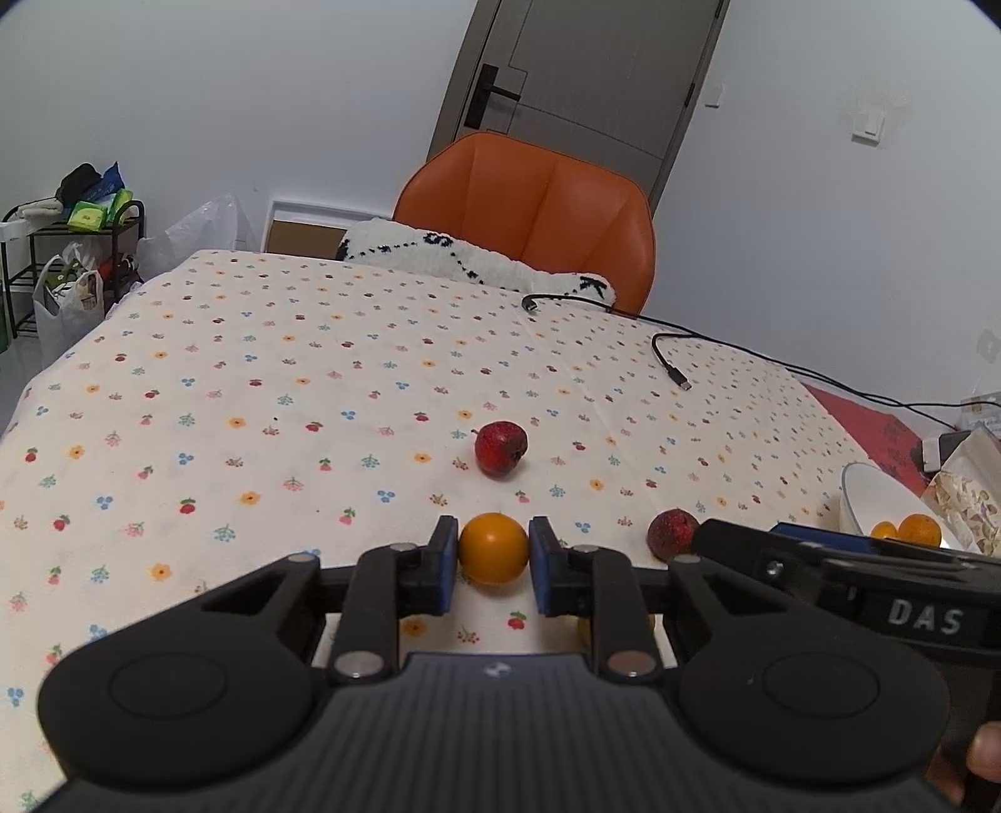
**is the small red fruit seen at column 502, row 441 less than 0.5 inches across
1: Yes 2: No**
2

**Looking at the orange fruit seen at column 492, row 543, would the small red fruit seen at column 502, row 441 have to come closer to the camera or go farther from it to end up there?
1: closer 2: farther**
1

